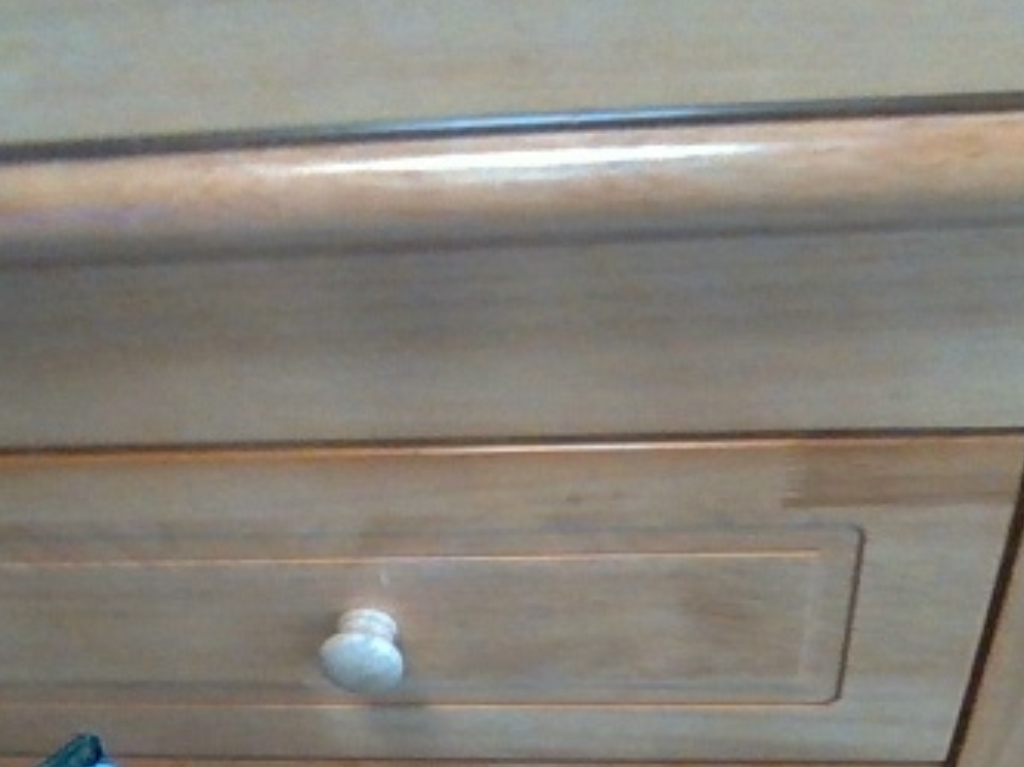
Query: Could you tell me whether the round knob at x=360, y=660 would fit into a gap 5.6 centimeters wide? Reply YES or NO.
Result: YES
